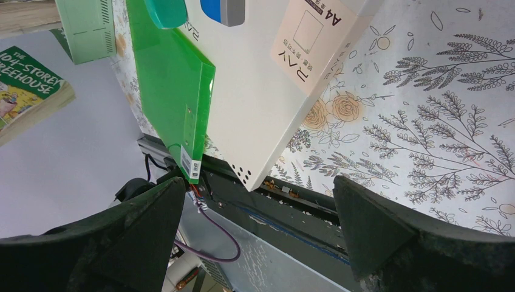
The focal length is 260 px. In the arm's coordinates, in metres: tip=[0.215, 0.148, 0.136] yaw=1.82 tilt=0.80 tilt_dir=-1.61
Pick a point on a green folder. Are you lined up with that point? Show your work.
Green folder: at (174, 68)
Going straight down, the gripper lands at: (368, 100)
Offset right in the image: about -0.305 m
Offset up in the image: about -0.046 m (as if seen from straight overhead; perspective puts the point's pixel above the landing spot)
Image right, in the arm's axes = (cos(yaw), sin(yaw)) = (cos(1.82), sin(1.82)) = (-0.247, 0.969)
Image up, in the arm's axes = (-sin(yaw), cos(yaw)) = (-0.969, -0.247)
Move = offset right * image right + offset up * image up = -0.305 * (-0.247, 0.969) + (-0.046) * (-0.969, -0.247) = (0.120, -0.284) m
New position = tip + move = (0.215, 0.148) + (0.120, -0.284) = (0.335, -0.136) m
Distance to move = sqrt(0.120^2 + (-0.284)^2) = 0.308 m
Lined up (within 0.02 m)? 0.308 >= 0.02, so no
